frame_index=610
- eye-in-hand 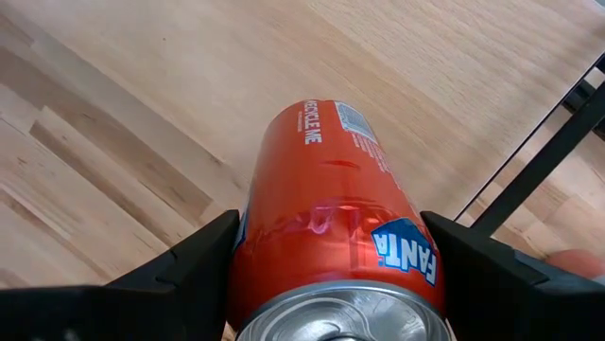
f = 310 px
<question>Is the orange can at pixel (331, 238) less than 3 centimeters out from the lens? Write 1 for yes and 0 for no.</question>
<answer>0</answer>
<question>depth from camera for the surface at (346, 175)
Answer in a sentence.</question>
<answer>The z-distance from the camera to the surface at (346, 175) is 8.8 centimeters.</answer>
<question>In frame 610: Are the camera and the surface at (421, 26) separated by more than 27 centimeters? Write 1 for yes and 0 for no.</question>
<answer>0</answer>
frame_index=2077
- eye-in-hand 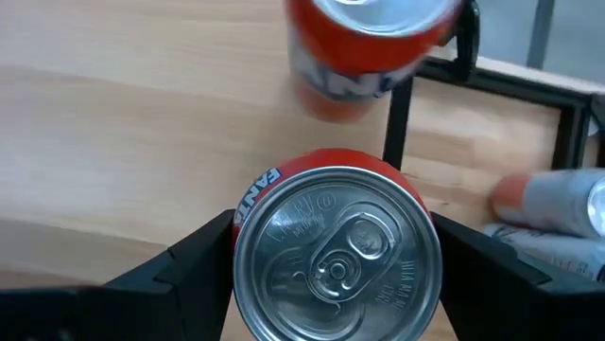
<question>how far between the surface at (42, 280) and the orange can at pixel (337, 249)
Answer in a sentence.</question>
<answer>The vector from the surface at (42, 280) to the orange can at pixel (337, 249) has a length of 24.8 centimeters.</answer>
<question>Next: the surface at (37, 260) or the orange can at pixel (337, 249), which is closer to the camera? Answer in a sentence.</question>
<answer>Out of the surface at (37, 260) and the orange can at pixel (337, 249), closest to the camera is the orange can at pixel (337, 249).</answer>
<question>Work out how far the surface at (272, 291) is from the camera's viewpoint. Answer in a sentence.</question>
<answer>In this image, the depth of the surface at (272, 291) is roughly 7.6 centimeters.</answer>
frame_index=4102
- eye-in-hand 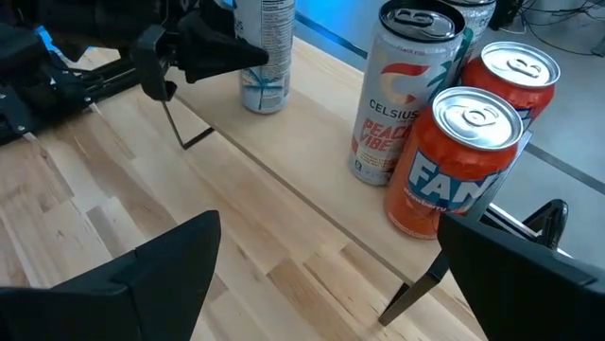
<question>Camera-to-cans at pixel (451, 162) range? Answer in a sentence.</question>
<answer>The depth of the cans at pixel (451, 162) is 18.4 centimeters.</answer>
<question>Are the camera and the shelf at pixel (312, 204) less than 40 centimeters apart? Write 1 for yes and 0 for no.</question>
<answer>1</answer>
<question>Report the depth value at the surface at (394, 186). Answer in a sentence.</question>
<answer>The depth of the surface at (394, 186) is 24.8 centimeters.</answer>
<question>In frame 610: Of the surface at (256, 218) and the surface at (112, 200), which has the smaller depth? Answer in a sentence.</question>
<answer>Of the surface at (256, 218) and the surface at (112, 200), the camera is closer to the surface at (256, 218).</answer>
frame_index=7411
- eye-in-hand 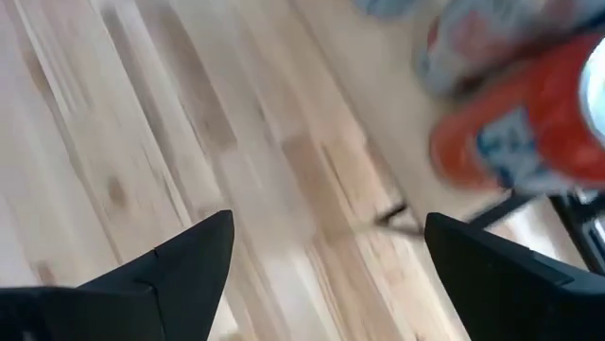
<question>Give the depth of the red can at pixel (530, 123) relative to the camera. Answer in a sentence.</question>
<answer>In this image, the depth of the red can at pixel (530, 123) is roughly 12.7 centimeters.</answer>
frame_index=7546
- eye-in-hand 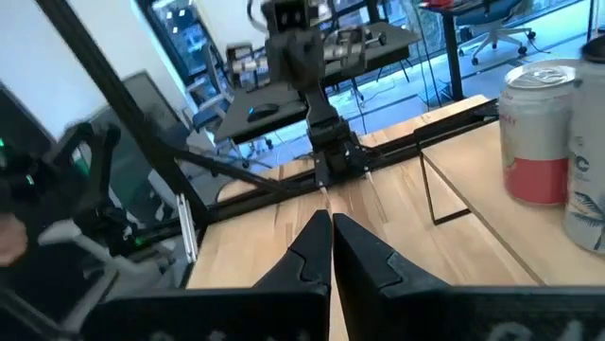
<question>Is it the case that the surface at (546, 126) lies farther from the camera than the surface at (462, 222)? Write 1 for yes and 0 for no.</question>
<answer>0</answer>
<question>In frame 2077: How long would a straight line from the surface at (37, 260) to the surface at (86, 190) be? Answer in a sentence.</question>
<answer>The direct distance between the surface at (37, 260) and the surface at (86, 190) works out to 6.0 centimeters.</answer>
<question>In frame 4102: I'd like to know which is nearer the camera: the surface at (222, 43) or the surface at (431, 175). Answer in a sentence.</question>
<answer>Of the two, the surface at (222, 43) and the surface at (431, 175), the one nearest the camera is the surface at (431, 175).</answer>
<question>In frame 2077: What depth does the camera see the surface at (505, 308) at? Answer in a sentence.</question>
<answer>Seen from the camera, the surface at (505, 308) lies at a depth of 6.6 centimeters.</answer>
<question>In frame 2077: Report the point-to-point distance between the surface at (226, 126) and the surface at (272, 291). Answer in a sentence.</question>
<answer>Between the surface at (226, 126) and the surface at (272, 291), the distance is 16.4 centimeters.</answer>
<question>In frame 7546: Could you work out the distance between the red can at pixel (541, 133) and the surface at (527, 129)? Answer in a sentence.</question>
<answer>The segment joining the red can at pixel (541, 133) and the surface at (527, 129) has a length of 1.1 centimeters.</answer>
